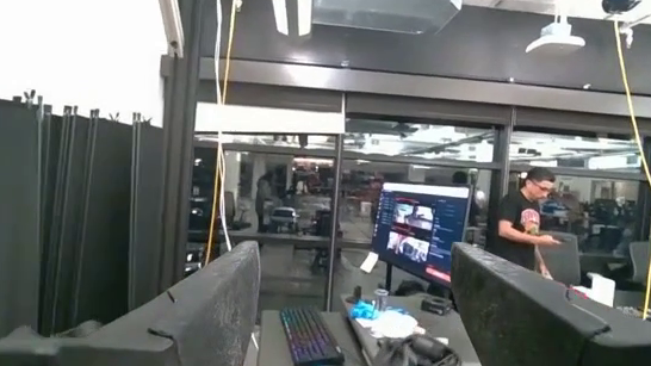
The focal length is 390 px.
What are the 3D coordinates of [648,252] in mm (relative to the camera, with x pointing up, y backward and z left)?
(-622, -3413, -2891)

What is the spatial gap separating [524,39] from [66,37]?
3.63m

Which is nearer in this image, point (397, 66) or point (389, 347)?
point (389, 347)

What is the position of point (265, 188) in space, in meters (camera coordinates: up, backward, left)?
(-0.055, -3.449, 0.537)

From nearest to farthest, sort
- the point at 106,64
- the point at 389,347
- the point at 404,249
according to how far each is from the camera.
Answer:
the point at 389,347, the point at 404,249, the point at 106,64

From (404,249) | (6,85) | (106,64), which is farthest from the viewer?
(106,64)

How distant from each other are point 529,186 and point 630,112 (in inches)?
42.90

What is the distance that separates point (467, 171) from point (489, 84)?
31.88 inches

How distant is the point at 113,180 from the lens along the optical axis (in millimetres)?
2522

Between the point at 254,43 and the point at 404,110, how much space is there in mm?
1420

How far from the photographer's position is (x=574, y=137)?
3678 millimetres

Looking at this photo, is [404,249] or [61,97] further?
[61,97]

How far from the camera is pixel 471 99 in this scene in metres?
3.45

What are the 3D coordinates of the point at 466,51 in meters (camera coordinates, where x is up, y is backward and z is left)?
(1.159, -3.418, -1.250)

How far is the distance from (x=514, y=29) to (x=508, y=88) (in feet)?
1.73

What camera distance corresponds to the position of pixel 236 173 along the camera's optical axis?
11.131 feet

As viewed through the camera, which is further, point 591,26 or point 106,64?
point 591,26

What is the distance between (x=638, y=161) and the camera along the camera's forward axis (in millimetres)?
3733

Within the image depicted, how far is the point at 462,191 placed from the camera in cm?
113.2

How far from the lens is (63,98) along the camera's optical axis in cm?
245.4

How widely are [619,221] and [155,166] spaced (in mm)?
4253

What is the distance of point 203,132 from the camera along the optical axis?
3.24 metres

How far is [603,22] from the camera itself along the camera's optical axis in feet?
11.52
